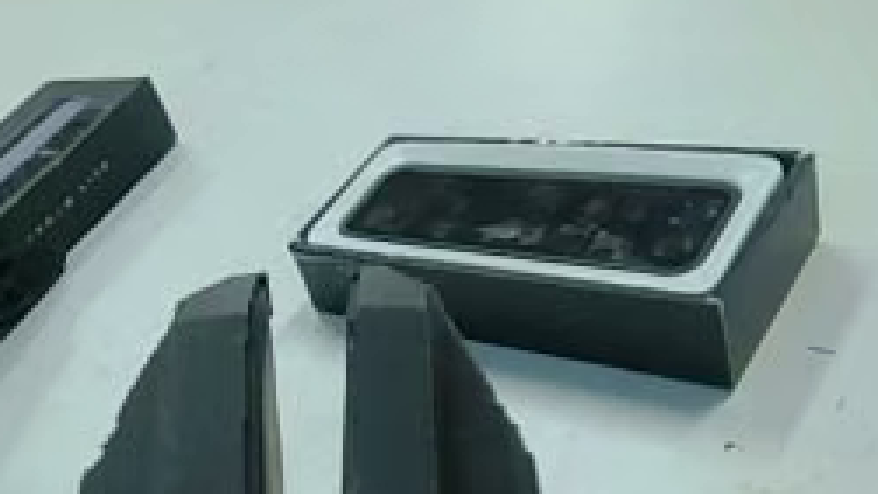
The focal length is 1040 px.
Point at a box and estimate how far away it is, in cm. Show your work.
Pixel: (575, 310)
Opposite edges: (292, 243), (798, 270)
Span in the image = sqrt((798 - 292)^2 + (270 - 243)^2) = 507 px
Real span ≈ 10.9 cm
Distance = focal length * real span / span in the image = 1040 * 10.9 / 507 = 22.4 cm
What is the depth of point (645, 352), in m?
0.200
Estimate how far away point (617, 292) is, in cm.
19.4
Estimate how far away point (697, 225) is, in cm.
20.3
